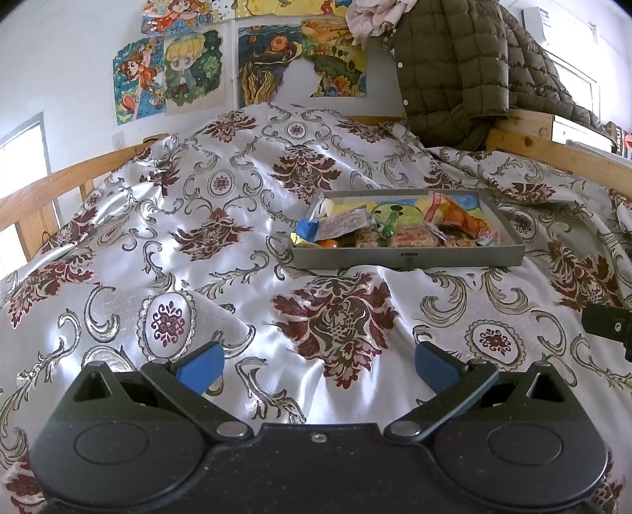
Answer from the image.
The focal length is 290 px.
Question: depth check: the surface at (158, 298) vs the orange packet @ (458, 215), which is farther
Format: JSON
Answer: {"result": "orange packet @ (458, 215)"}

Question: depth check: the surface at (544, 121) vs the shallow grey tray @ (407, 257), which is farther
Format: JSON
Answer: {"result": "surface at (544, 121)"}

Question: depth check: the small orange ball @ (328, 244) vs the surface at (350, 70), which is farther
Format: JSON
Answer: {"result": "surface at (350, 70)"}

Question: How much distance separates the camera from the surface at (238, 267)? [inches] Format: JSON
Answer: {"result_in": 16.4}

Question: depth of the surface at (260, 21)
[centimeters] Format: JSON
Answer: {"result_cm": 85.9}

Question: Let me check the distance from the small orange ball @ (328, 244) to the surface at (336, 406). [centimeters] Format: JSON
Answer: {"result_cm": 26.1}

